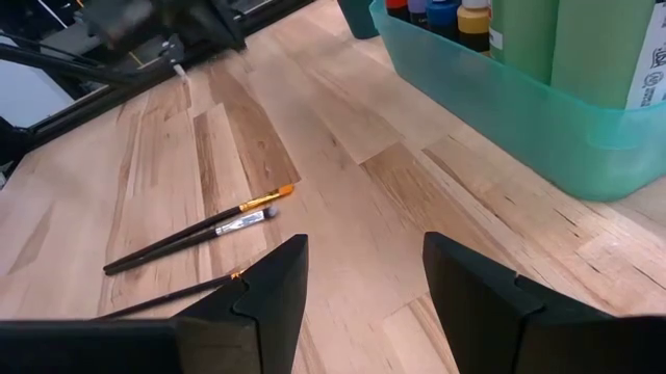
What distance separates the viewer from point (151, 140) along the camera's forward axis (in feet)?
1.441

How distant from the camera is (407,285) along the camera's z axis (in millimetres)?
184

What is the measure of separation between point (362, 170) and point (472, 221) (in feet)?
0.304

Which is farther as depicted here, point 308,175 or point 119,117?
point 119,117

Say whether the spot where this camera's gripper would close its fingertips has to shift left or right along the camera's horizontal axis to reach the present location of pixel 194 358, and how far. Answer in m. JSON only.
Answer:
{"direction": "left", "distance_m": 0.027}

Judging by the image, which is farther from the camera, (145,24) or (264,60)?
(264,60)

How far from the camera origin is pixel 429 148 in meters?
0.252

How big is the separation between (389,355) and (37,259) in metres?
0.368

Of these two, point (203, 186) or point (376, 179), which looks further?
point (203, 186)

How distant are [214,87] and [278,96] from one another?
0.148m

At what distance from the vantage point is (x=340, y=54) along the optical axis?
421 mm

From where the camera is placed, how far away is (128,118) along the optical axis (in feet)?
1.739

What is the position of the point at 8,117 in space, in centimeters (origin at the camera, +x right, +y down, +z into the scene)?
(-190.7, -40.1, 191.9)

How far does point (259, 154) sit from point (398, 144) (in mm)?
137

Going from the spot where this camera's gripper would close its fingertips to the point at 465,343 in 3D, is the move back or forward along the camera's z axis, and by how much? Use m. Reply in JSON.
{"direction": "back", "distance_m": 0.030}

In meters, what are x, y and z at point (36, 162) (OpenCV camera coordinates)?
(-0.491, -0.040, 0.539)

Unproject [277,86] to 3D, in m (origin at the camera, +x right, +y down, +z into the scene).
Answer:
(-0.078, -0.126, 0.420)

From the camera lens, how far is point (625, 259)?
155mm

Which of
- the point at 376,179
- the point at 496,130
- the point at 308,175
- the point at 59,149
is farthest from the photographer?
the point at 59,149

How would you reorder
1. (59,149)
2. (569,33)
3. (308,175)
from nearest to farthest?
(569,33) → (308,175) → (59,149)

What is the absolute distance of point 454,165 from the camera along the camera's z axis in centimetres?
23.1

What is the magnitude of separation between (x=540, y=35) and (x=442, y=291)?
14.5 centimetres

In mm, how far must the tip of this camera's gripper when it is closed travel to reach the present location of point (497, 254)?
102

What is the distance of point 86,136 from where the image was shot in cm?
54.3

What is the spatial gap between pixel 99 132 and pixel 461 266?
62.6 centimetres

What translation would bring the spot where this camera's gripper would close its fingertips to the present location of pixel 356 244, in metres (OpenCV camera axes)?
(0.000, 0.018, 0.104)

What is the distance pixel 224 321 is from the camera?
5.6 centimetres
